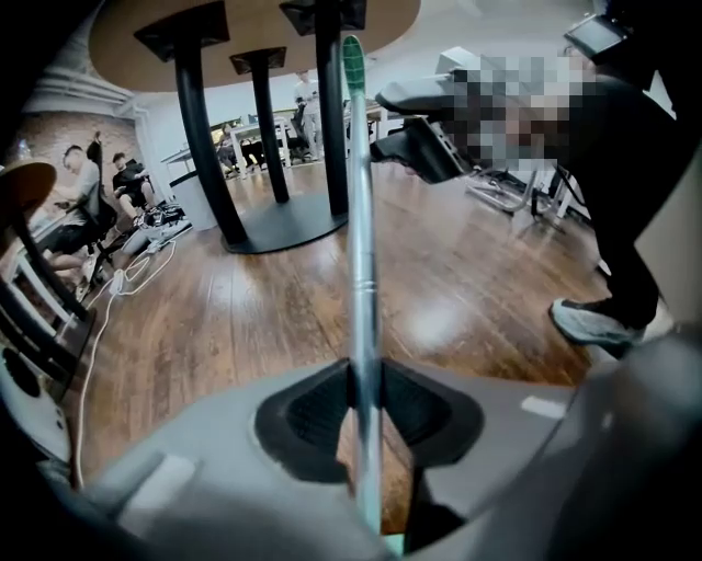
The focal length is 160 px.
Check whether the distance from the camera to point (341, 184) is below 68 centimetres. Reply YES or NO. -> YES
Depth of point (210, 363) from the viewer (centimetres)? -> The z-distance from the camera to point (210, 363) is 20.0 centimetres.
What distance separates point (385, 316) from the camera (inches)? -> Seen from the camera, point (385, 316) lies at a depth of 10.5 inches.
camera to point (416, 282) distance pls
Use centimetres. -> From where the picture was taken, point (416, 282) is about 31.5 centimetres away.
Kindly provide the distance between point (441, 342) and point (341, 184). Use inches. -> The actual distance between point (441, 342) and point (341, 184) is close to 20.8 inches.
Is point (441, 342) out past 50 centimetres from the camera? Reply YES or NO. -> NO
